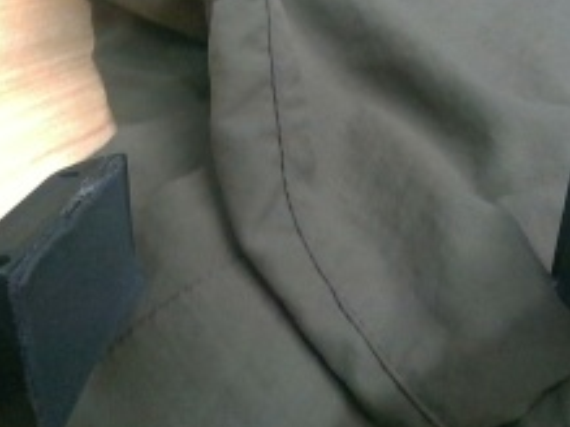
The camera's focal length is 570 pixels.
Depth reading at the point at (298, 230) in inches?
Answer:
4.3 inches
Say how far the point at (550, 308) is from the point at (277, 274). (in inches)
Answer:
1.9 inches
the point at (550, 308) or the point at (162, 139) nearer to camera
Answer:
the point at (550, 308)
